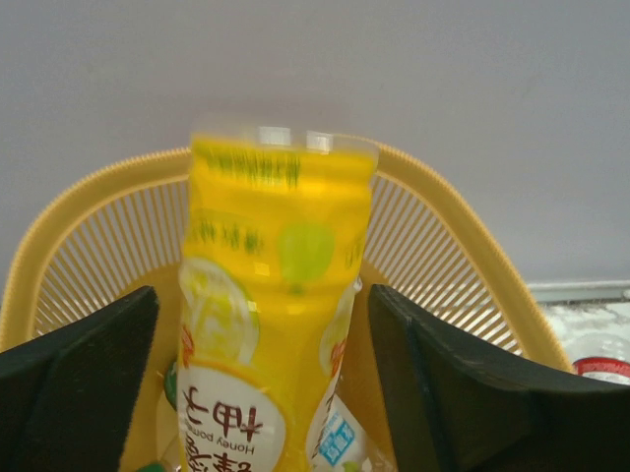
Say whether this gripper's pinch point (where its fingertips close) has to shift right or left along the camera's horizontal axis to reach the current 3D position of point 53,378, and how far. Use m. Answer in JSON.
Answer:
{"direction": "left", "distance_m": 0.033}

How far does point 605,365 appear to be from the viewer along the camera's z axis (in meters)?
0.494

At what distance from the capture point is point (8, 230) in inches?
14.78

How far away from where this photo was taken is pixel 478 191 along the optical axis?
42.5cm

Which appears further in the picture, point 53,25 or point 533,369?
point 53,25

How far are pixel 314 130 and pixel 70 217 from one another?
18.5 centimetres

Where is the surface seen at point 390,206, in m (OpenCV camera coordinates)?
(0.052, -0.020, 0.302)

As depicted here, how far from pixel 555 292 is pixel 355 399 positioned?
1.330 ft

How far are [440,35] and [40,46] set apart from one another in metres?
0.248

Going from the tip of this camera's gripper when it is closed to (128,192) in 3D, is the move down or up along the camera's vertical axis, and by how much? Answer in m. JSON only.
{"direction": "up", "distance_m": 0.046}

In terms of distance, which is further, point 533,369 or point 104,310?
point 104,310

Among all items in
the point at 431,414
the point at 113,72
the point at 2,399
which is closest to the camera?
the point at 2,399

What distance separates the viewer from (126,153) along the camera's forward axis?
321mm

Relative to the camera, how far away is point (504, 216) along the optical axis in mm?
470

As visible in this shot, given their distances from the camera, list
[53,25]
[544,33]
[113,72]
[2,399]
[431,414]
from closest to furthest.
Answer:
[2,399] → [431,414] → [53,25] → [113,72] → [544,33]

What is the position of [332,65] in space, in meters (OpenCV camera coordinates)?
(0.011, -0.113, 0.286)

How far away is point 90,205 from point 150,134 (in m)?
0.100

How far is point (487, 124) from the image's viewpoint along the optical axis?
1.156 ft

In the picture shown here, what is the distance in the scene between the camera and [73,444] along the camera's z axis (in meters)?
0.088

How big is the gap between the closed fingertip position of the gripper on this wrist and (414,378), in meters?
0.060

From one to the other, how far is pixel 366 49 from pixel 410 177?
0.088 metres

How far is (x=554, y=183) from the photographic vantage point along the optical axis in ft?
1.420

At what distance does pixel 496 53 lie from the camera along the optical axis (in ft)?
0.980

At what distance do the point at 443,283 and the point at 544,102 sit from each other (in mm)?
175

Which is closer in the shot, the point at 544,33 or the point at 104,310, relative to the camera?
the point at 104,310

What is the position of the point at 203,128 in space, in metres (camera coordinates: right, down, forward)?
(-0.083, -0.080, 0.312)

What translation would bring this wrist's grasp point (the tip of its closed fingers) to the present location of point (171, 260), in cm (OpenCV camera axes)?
(-8.6, -0.3, 15.7)
